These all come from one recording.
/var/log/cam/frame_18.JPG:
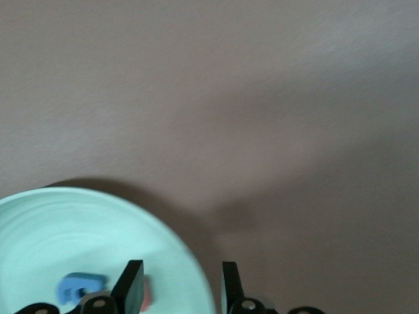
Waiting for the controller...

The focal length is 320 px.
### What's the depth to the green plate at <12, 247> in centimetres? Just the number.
23

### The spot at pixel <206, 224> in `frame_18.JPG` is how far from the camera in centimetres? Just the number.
23

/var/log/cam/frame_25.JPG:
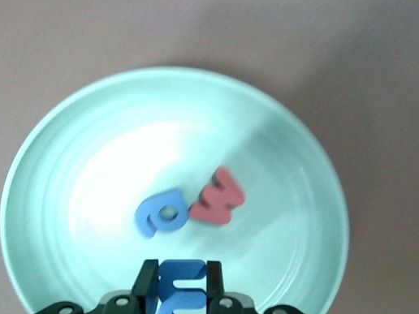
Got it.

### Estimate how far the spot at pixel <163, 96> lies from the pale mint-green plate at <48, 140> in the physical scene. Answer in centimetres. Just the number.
7

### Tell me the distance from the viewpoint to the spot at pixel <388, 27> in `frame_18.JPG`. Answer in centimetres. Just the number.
22

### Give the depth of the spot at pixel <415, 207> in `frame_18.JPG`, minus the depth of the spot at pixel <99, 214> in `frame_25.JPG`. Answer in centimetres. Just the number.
3

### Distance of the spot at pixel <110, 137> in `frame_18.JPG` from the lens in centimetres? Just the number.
22

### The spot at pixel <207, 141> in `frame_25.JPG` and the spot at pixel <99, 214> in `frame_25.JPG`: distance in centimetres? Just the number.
8

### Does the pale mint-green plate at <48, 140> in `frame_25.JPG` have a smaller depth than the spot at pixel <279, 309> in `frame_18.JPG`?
yes

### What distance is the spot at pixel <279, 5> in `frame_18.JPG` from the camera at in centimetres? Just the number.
21

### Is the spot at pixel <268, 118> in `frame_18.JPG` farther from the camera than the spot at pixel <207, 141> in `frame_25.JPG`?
yes

